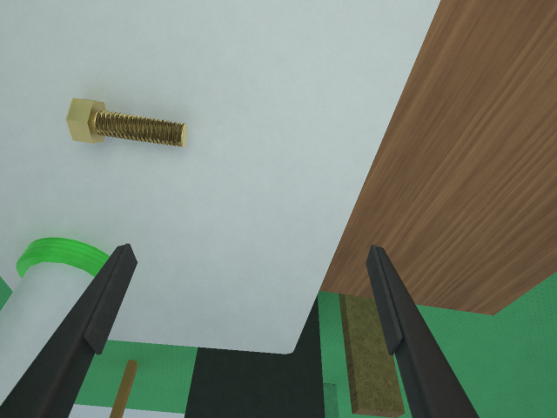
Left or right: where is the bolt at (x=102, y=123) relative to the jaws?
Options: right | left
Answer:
left
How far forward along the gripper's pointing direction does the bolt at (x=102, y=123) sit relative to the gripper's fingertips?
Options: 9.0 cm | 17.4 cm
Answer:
9.0 cm
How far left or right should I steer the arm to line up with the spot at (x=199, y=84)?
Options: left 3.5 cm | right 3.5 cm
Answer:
left 3.5 cm
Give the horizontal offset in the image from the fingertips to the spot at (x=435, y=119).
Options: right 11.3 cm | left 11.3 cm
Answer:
right 11.3 cm
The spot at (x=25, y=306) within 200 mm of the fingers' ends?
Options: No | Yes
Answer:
No
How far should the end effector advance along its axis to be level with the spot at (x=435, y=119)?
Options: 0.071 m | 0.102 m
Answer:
0.102 m
